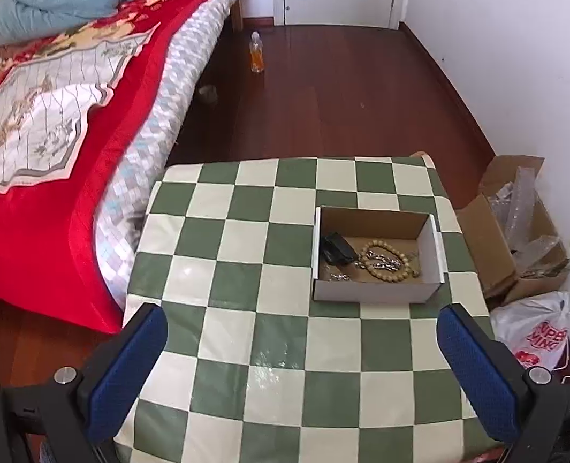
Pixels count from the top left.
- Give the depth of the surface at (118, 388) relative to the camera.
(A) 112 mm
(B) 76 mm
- B
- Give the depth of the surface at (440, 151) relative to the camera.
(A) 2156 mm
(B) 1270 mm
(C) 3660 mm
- B
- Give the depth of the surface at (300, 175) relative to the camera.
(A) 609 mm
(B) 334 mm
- A
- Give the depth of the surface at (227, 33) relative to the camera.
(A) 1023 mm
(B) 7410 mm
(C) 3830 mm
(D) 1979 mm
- D
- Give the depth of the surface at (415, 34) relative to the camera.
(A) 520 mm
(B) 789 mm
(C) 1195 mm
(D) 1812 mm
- D
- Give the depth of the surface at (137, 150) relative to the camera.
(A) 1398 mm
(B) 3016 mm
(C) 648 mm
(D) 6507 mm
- C
